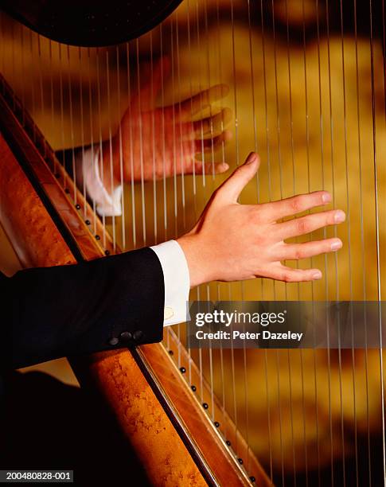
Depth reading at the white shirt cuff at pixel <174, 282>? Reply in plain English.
Seen from the camera, the white shirt cuff at pixel <174, 282> lies at a depth of 93.4 cm.
